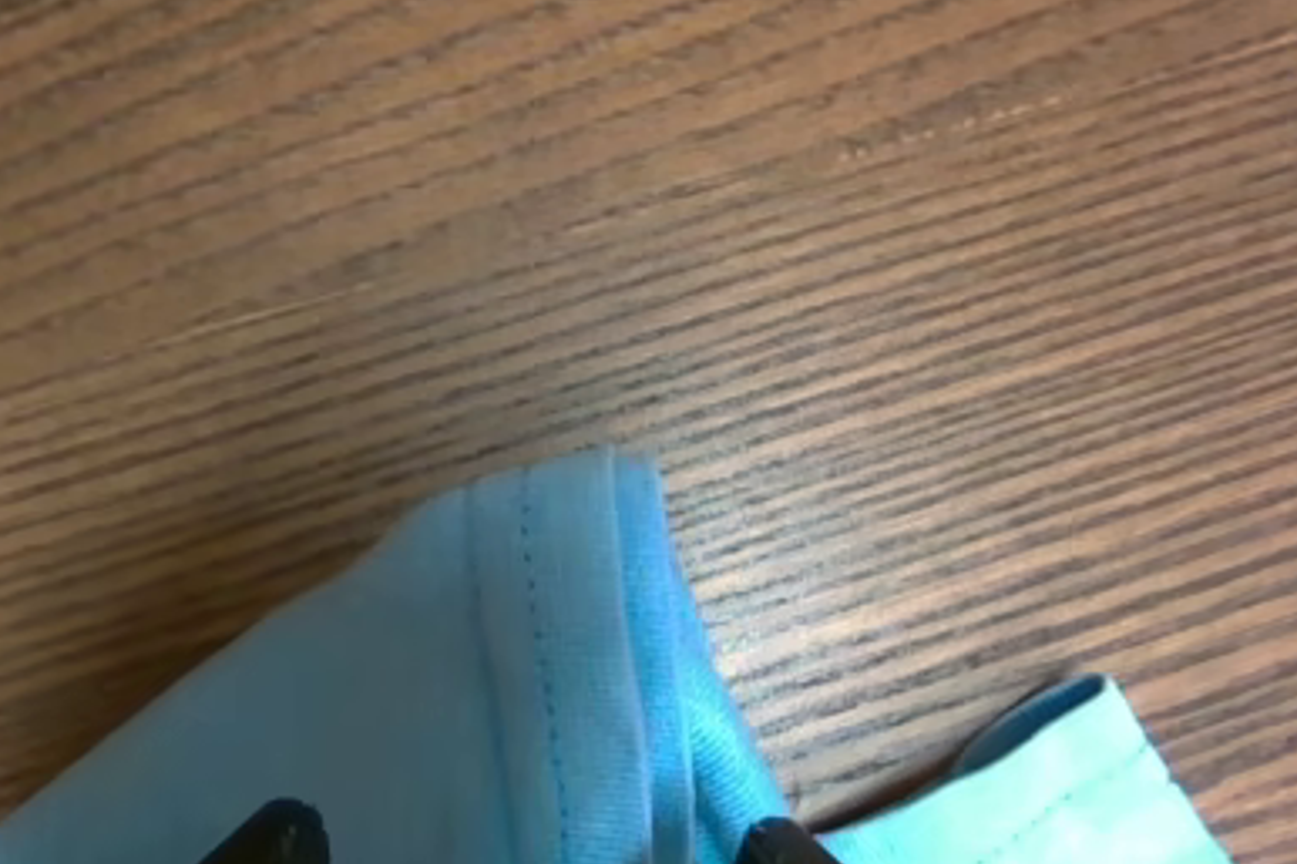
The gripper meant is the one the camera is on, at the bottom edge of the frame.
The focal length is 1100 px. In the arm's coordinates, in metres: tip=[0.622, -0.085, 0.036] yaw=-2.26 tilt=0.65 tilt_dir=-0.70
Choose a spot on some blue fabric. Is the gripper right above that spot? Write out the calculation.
Blue fabric: pixel (478, 700)
Spot straight below the gripper: (528, 819)
Offset right in the image: about -0.005 m
Offset up in the image: about 0.013 m
Image right, in the arm's axes = (cos(yaw), sin(yaw)) = (cos(-2.26), sin(-2.26)) = (-0.636, -0.772)
Image up, in the arm's axes = (-sin(yaw), cos(yaw)) = (0.772, -0.636)
Move = offset right * image right + offset up * image up = -0.005 * (-0.636, -0.772) + 0.013 * (0.772, -0.636) = (0.013, -0.004) m
Target = tip + move = (0.622, -0.085) + (0.013, -0.004) = (0.635, -0.089) m
Distance to move = sqrt(0.013^2 + (-0.004)^2) = 0.014 m
Lined up (within 0.02 m)? 0.014 < 0.02, so yes
